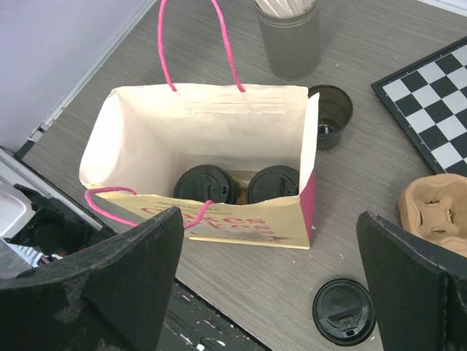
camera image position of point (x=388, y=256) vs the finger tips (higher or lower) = lower
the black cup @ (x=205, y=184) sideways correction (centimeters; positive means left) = 9.6
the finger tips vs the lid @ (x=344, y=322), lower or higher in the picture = higher
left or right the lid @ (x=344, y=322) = right
